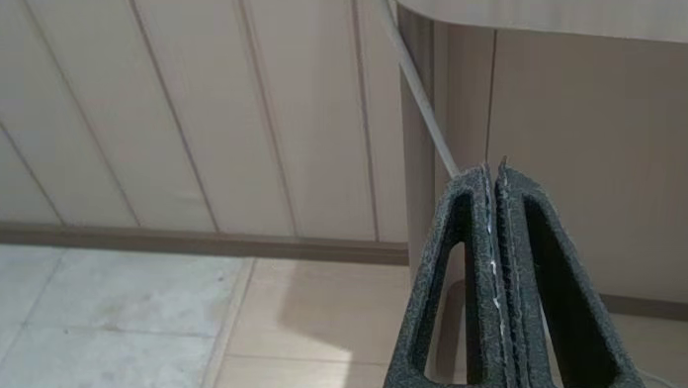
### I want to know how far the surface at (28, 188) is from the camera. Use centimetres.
104.2 centimetres

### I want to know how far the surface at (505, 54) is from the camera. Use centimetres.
62.6 centimetres

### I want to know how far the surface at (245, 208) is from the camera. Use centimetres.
96.3 centimetres

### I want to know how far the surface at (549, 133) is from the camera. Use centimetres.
68.7 centimetres

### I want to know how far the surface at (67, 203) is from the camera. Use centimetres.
105.4 centimetres

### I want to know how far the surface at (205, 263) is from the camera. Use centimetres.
101.9 centimetres

